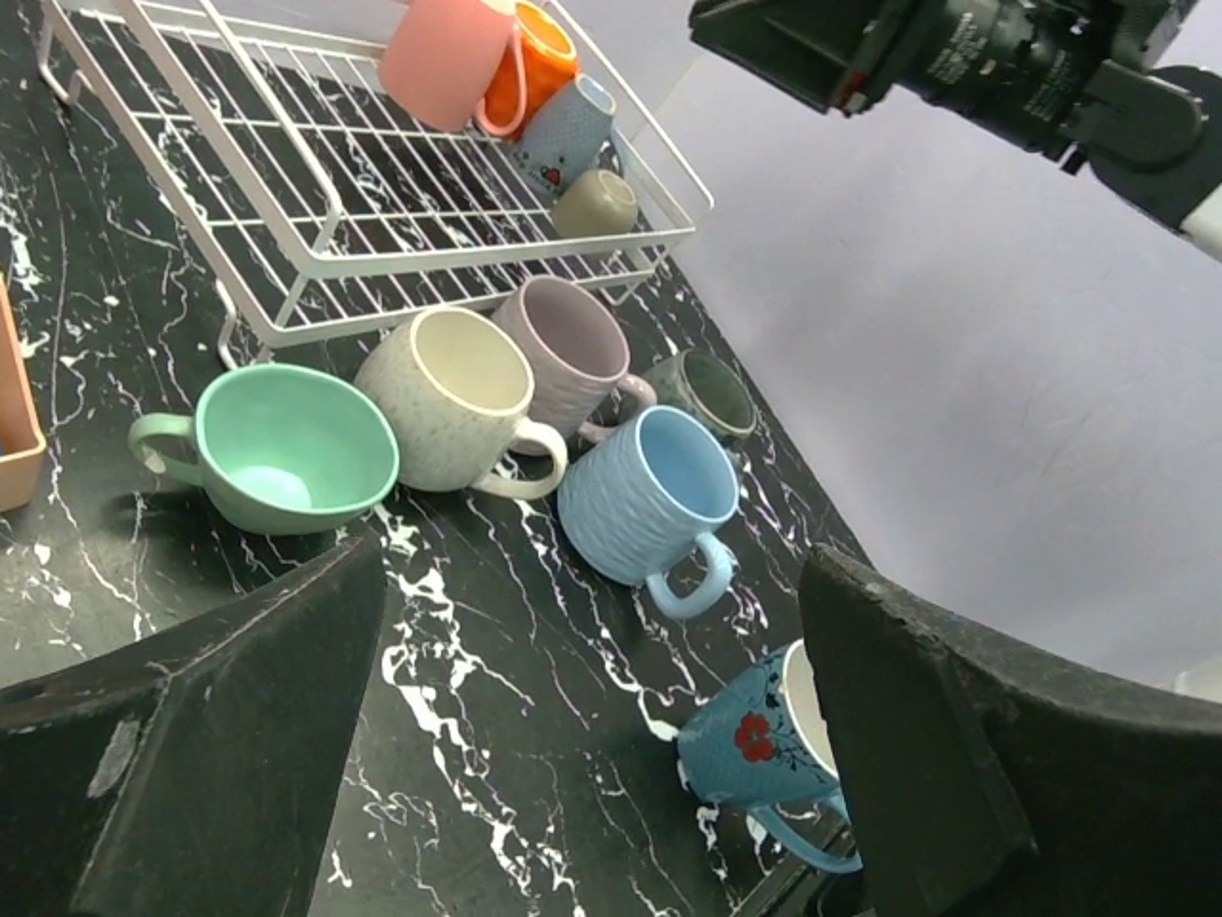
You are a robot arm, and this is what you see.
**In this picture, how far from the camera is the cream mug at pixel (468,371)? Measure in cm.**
44.8 centimeters.

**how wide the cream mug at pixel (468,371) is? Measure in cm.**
8.6 centimeters.

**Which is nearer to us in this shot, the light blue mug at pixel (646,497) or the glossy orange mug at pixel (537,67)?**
The light blue mug.

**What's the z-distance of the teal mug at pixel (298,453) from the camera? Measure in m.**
0.396 meters.

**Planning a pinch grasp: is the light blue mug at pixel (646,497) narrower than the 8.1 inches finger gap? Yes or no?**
Yes.

